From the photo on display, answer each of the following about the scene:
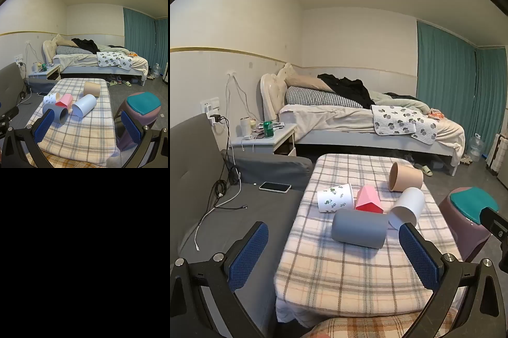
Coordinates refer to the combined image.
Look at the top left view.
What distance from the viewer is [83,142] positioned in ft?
0.729

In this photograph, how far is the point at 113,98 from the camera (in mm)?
1171

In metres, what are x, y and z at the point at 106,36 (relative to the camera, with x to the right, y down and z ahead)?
(0.744, -1.645, 2.342)

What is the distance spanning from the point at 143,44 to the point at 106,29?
1601mm

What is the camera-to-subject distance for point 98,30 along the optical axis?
2.287 metres

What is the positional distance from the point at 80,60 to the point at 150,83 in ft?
5.987

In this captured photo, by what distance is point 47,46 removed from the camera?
1342 millimetres

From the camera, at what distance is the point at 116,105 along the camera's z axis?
103.8 cm

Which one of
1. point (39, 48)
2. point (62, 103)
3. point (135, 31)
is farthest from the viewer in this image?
point (135, 31)

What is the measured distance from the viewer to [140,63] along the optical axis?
121.7cm

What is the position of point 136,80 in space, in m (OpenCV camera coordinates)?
(1.210, -0.099, 1.554)

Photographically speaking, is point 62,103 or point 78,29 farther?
point 78,29

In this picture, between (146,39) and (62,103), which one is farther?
(146,39)

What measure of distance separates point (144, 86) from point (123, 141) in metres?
1.505

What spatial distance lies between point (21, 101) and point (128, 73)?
176.7 centimetres

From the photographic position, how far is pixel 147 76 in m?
1.751

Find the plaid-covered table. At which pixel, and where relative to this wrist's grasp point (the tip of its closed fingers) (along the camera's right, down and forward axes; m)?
(83,135), offset (-0.013, 0.149, 0.120)

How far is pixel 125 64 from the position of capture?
4.196 ft
